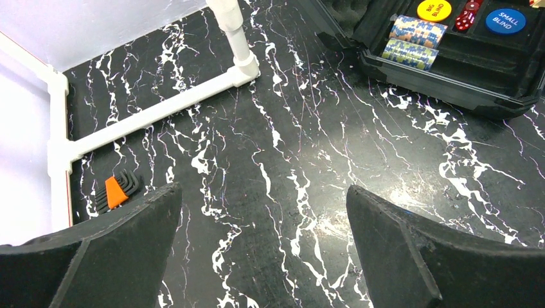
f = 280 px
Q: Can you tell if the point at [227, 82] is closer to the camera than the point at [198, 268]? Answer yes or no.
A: no
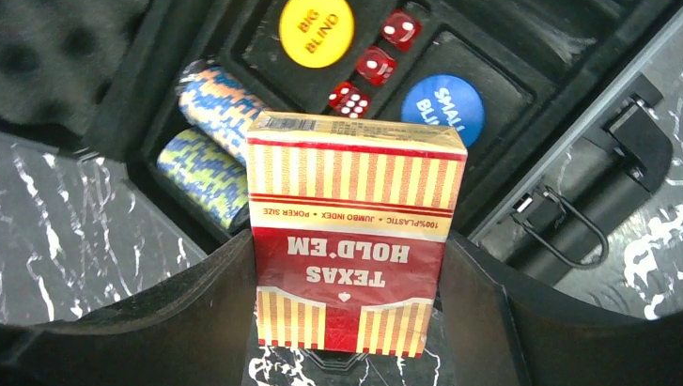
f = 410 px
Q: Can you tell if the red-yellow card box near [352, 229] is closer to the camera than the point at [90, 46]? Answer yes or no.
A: yes
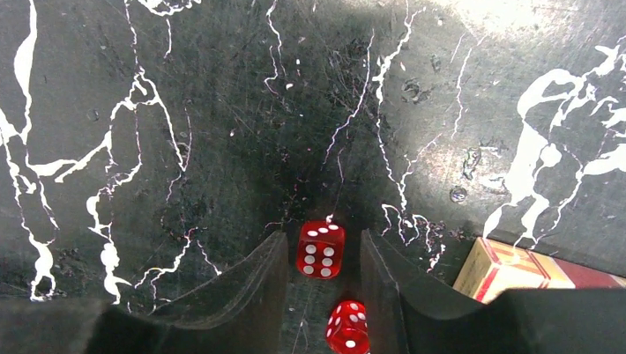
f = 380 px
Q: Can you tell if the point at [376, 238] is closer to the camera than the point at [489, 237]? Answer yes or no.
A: yes
